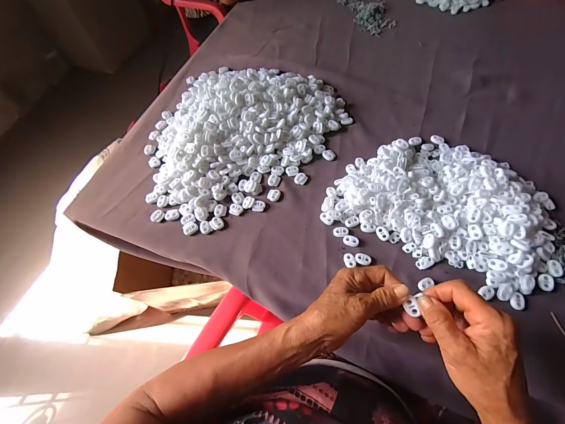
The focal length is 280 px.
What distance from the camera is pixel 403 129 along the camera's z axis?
0.504m

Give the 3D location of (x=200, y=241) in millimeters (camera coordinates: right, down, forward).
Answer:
(-127, 46, 427)

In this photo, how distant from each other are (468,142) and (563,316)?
290mm

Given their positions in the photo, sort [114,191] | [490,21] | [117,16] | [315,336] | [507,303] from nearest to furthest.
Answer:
1. [315,336]
2. [507,303]
3. [114,191]
4. [490,21]
5. [117,16]

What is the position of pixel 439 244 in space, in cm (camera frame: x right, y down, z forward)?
(22.3, 4.6, 39.1)

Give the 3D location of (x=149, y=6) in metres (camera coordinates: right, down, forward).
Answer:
(-0.712, -1.098, 1.471)

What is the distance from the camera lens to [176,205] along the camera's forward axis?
1.500 ft

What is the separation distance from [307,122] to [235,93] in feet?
0.458

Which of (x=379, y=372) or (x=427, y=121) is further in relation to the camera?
(x=427, y=121)

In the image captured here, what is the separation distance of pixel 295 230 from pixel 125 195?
0.303 m

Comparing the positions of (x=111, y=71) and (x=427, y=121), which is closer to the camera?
(x=427, y=121)

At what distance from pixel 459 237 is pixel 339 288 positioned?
22.4 centimetres

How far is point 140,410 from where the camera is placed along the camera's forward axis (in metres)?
0.263

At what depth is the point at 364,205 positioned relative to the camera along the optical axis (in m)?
0.415

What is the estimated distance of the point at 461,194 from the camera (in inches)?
16.29

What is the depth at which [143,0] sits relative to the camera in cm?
144.2

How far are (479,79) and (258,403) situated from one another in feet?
2.265

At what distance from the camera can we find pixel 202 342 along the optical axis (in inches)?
14.75

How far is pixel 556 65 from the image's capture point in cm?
56.3

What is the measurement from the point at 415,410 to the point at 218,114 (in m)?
0.535

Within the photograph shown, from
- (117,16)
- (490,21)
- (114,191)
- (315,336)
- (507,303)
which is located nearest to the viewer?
(315,336)

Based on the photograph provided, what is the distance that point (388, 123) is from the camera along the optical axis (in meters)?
0.512
